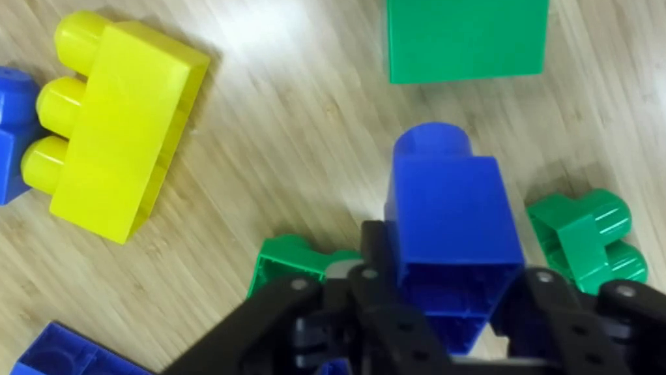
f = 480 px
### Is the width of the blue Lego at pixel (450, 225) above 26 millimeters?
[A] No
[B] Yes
B

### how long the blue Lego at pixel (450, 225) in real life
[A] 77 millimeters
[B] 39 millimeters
A

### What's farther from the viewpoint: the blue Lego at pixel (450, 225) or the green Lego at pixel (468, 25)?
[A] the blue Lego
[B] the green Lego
B

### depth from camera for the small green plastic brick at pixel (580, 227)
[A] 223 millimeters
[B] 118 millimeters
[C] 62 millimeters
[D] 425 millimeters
A

